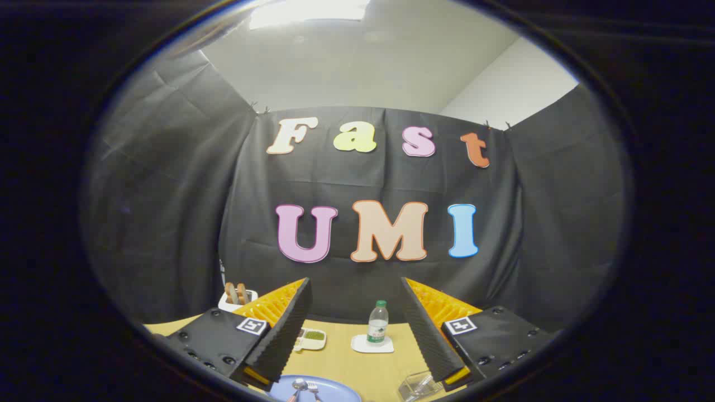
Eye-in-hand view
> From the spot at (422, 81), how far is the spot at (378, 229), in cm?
Close to 232.1 cm.
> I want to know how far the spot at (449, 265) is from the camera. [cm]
Approximately 75.1 cm.
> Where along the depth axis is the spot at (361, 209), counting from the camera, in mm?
Estimated at 821 mm.
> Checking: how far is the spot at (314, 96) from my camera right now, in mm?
That's 1991 mm.
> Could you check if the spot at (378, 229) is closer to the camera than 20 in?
Nope
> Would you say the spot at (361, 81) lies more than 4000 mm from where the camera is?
Nope
